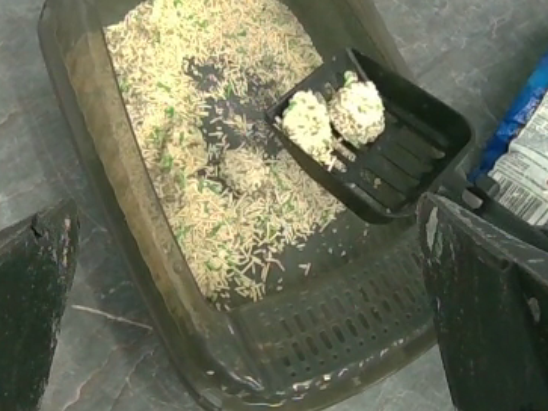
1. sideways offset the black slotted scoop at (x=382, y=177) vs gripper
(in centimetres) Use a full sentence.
Seen from the wrist camera, the black slotted scoop at (x=382, y=177) is offset from the fingertips by 8.5 centimetres to the right.
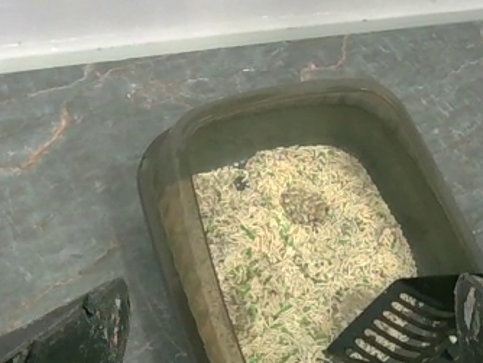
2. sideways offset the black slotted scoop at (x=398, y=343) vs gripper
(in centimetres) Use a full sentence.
Seen from the wrist camera, the black slotted scoop at (x=398, y=343) is offset from the fingertips by 7.8 centimetres to the right.
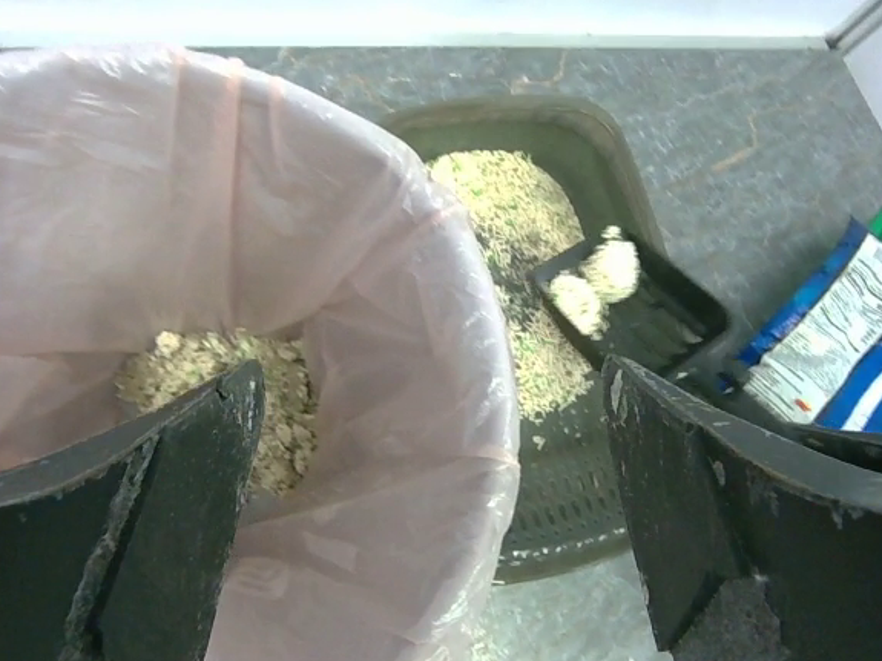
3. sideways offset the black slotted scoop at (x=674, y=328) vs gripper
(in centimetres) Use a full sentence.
Seen from the wrist camera, the black slotted scoop at (x=674, y=328) is offset from the fingertips by 16.2 centimetres to the right.
